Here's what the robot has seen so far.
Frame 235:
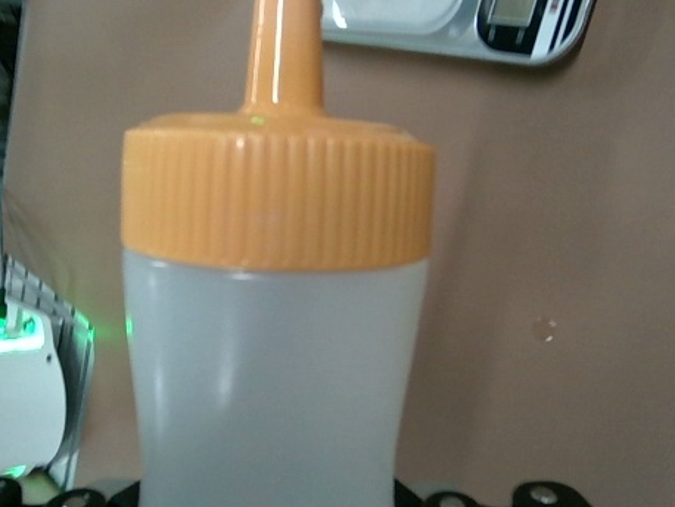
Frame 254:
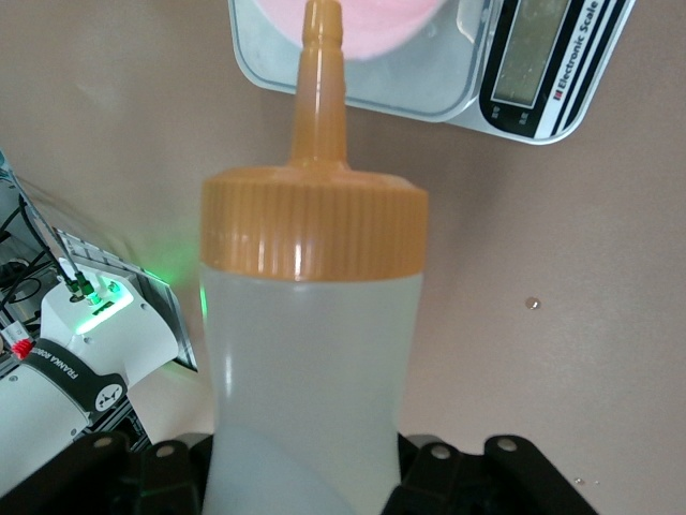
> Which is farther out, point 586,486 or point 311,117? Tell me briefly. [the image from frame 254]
Point 586,486 lies farther out.
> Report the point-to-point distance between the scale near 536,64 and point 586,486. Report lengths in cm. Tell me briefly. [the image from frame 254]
~37.9 cm
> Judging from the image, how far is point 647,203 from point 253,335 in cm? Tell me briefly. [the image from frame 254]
I'd say 24.3 cm.
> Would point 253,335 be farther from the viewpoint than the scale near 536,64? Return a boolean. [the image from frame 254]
false
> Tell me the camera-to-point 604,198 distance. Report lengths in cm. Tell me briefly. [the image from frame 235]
I'd say 26.6 cm.
